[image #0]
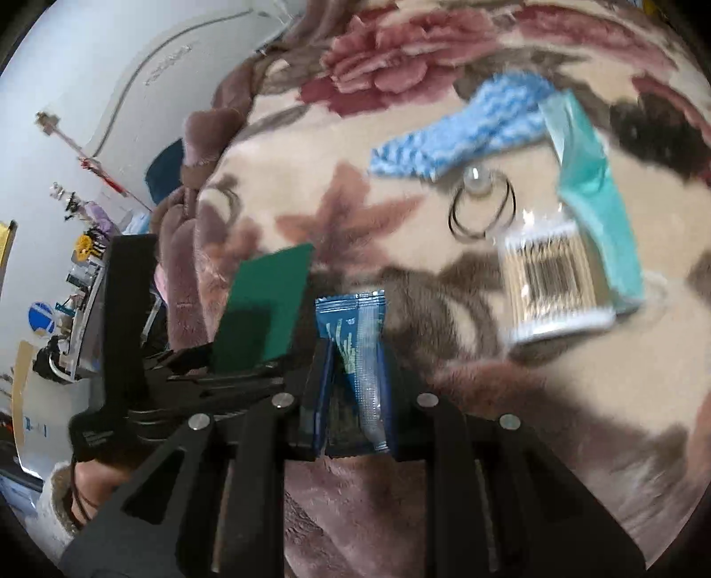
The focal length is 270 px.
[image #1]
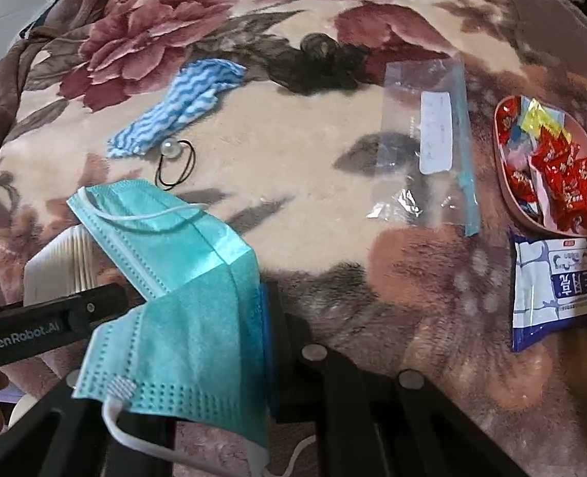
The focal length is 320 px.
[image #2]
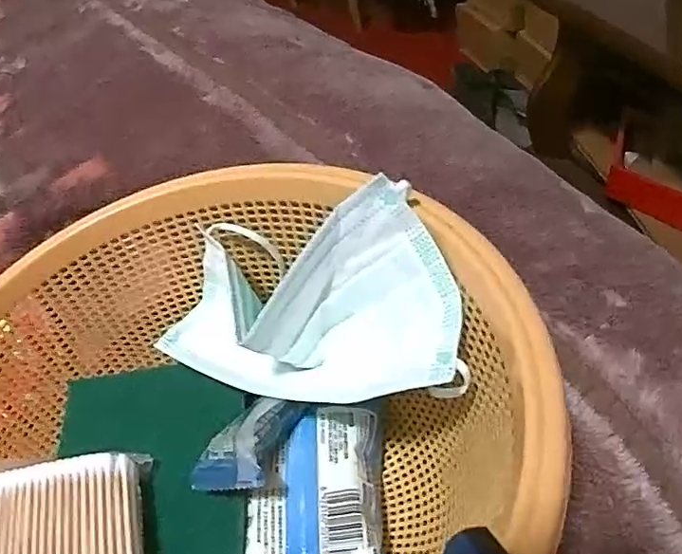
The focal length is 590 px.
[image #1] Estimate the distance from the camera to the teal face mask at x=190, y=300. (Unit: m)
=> 0.099 m
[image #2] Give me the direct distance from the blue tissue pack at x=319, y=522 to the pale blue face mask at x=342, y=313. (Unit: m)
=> 0.087 m
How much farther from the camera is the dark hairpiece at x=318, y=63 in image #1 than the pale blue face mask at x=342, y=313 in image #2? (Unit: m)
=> 0.047 m
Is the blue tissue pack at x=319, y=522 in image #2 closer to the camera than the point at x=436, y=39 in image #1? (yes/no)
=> yes
